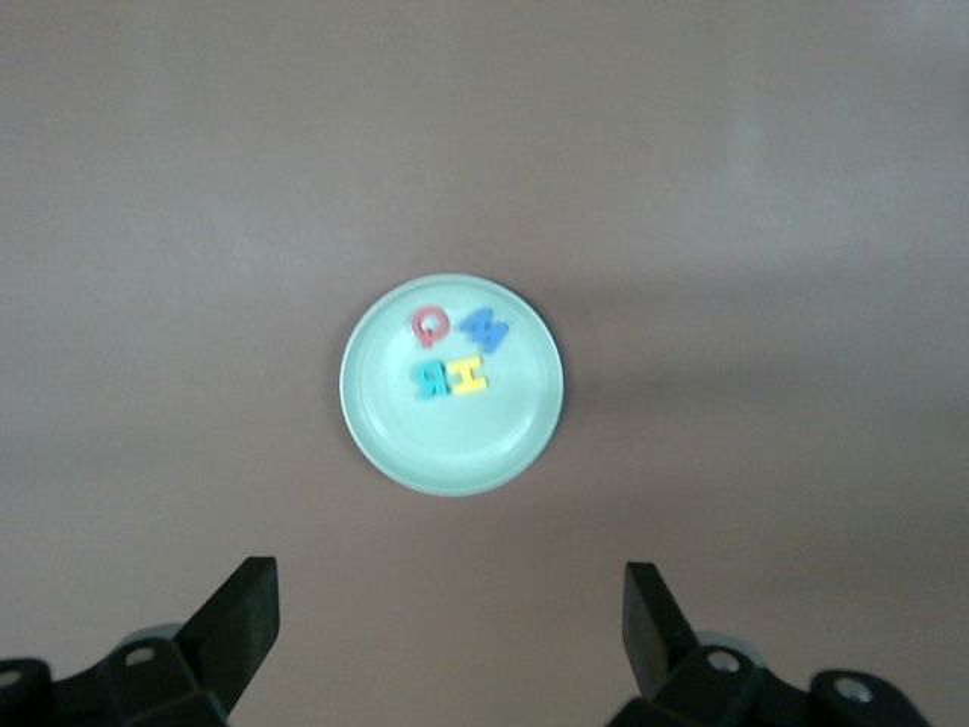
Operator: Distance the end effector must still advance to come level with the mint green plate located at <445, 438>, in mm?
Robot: 389
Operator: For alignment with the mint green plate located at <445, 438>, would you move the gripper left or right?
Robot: left
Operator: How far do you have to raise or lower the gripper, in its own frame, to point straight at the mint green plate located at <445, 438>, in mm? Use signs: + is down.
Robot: 37
